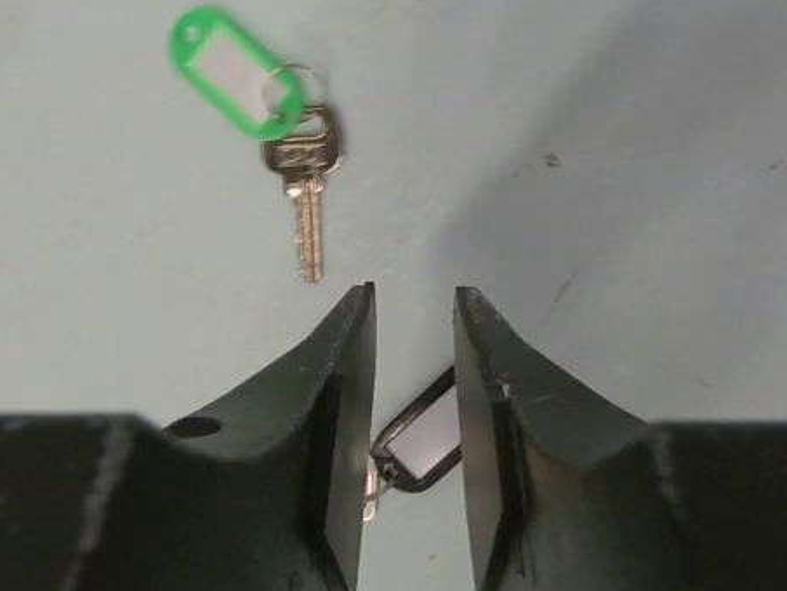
Could you tell me the width of the green-tagged key located at (228,66)?
Answer: 2.3 cm
What is the longest measurement of the green-tagged key located at (228,66)?
Answer: 4.9 cm
Compute the depth of the green-tagged key located at (228,66) in camera coordinates.
Answer: 20.3 cm
